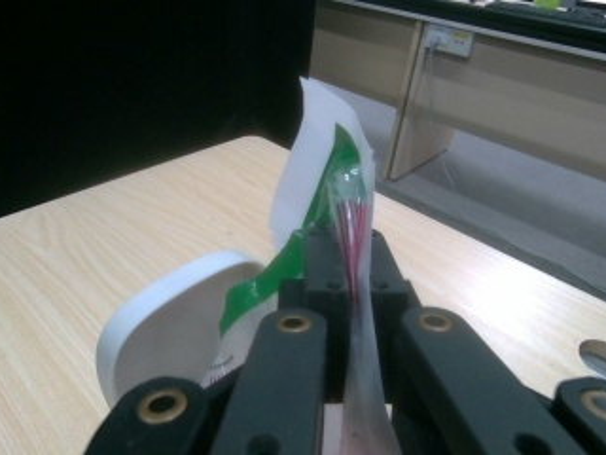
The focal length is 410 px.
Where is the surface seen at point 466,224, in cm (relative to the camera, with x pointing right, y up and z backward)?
(67.0, 1.2, -168.7)

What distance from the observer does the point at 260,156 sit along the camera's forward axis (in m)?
0.61

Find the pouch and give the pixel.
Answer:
(353, 236)

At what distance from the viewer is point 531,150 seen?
4.795ft

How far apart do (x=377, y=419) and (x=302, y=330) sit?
0.073ft

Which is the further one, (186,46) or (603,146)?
(603,146)

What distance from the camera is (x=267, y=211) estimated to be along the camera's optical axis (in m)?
0.50

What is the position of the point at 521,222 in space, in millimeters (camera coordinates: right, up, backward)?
(925, 20, -1740)

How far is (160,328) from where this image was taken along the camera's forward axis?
13.9cm

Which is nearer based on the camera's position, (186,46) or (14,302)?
(14,302)

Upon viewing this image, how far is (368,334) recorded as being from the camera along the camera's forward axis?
7.6cm

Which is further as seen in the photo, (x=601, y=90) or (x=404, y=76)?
(x=404, y=76)

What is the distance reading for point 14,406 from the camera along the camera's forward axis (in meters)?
0.28

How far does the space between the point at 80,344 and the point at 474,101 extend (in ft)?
5.18

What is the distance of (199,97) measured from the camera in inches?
45.47

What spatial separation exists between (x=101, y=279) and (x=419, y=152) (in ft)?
5.88

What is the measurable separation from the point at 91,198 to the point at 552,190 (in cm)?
209.3

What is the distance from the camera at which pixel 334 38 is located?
6.010ft
